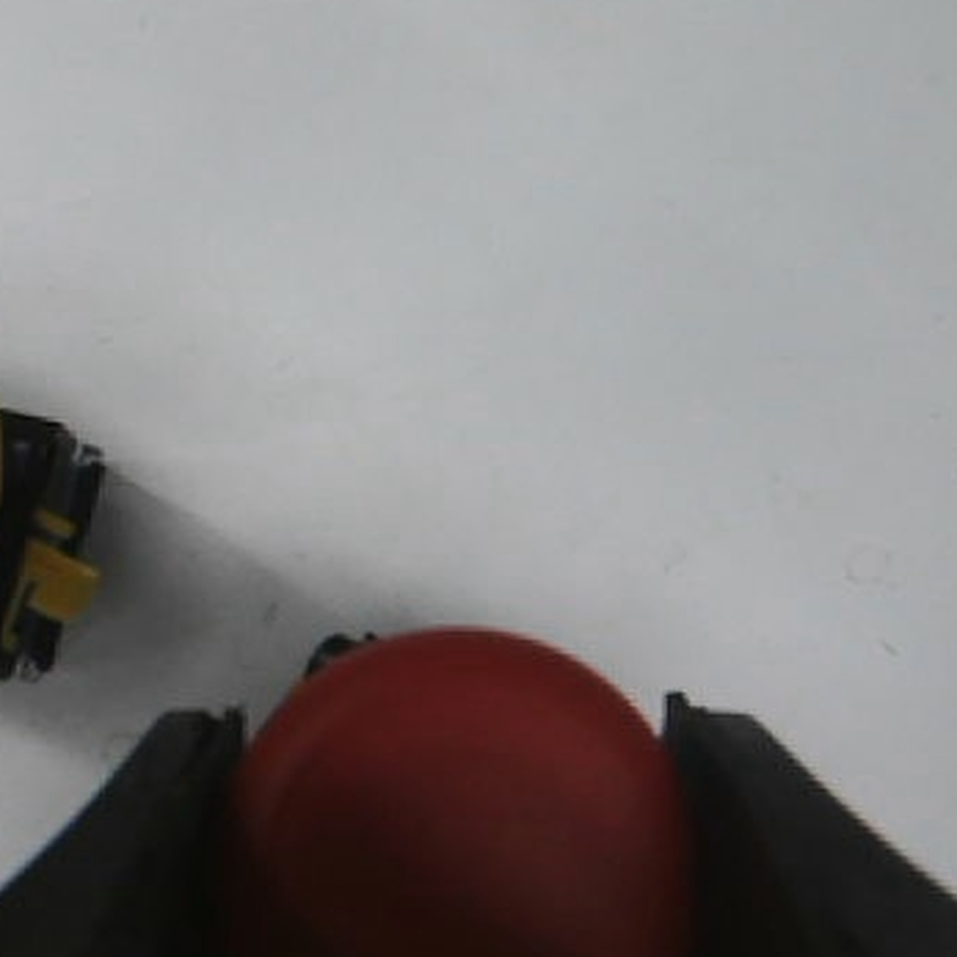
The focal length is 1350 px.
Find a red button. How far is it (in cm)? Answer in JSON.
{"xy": [459, 831], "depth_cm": 10.4}
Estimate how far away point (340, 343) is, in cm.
18.7
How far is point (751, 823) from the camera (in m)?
0.098
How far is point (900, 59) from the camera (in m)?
0.203
